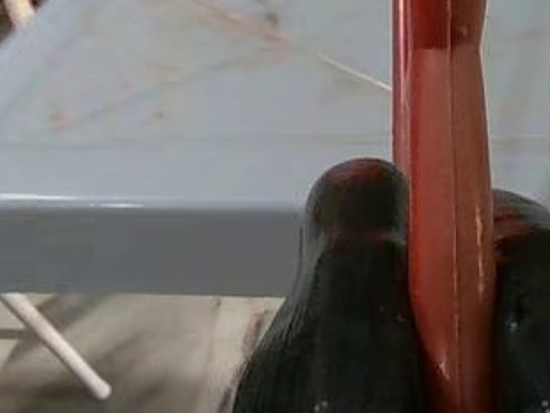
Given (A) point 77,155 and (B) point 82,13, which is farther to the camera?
(B) point 82,13

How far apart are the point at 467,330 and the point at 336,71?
0.677 feet

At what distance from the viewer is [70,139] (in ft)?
0.82

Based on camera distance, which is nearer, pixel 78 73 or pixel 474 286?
pixel 474 286

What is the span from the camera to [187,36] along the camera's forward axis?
30.3cm

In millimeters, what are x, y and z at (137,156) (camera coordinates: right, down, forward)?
(-43, -16, 235)

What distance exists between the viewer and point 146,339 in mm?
1174

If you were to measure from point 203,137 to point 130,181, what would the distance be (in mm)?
28

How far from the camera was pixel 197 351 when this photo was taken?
1.14 m

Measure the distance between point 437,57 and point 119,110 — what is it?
195 mm

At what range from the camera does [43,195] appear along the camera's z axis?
0.743 feet

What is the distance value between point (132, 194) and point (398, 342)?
0.17 metres

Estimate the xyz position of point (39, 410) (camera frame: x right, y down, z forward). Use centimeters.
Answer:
(-32.9, 28.9, 110.0)

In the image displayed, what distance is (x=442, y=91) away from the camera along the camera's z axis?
0.256 feet

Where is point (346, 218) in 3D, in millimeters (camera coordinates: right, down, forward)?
(8, 1, 79)

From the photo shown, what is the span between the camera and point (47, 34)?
0.32 metres

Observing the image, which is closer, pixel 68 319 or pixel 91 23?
pixel 91 23

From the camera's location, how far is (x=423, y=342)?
6.6 cm

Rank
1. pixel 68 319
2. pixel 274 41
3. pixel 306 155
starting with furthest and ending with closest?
pixel 68 319, pixel 274 41, pixel 306 155

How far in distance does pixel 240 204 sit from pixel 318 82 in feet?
0.23

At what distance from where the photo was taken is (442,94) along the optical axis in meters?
0.08

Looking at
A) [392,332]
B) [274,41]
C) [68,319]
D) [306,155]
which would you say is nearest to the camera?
[392,332]

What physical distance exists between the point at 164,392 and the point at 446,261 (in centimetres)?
106.3
